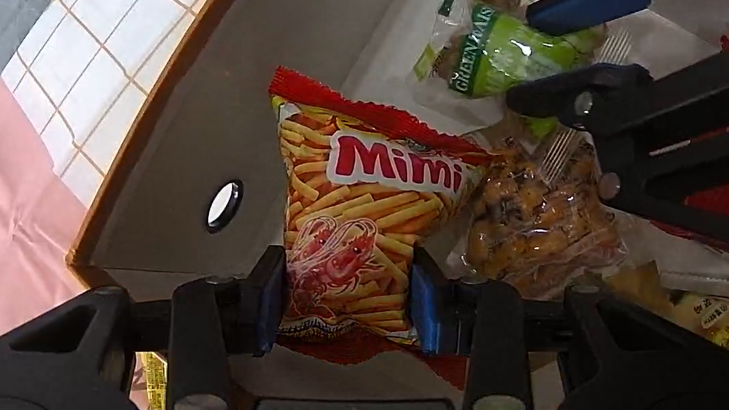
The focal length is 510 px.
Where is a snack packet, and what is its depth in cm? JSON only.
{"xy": [374, 180], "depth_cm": 13.7}
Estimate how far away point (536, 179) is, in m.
0.173
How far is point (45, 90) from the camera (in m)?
0.266
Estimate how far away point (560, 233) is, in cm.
16.6
